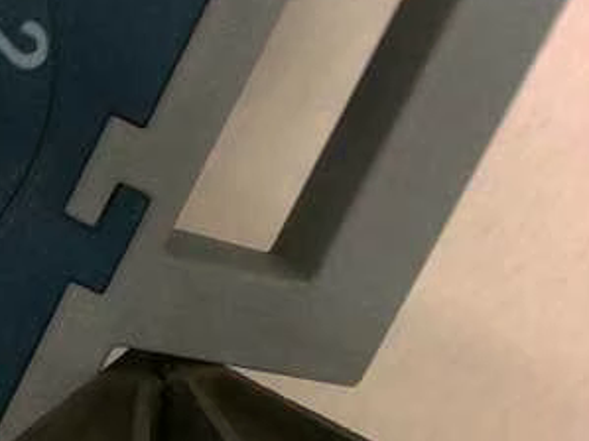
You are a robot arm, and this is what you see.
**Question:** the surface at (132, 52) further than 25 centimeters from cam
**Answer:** no

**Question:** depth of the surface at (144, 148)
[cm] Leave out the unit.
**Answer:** 11.6

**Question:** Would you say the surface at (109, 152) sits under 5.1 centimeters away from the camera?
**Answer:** no

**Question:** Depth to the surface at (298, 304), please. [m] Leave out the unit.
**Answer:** 0.127

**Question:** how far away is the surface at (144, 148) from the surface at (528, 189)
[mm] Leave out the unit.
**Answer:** 138

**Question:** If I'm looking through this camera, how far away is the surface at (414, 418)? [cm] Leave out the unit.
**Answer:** 23.1

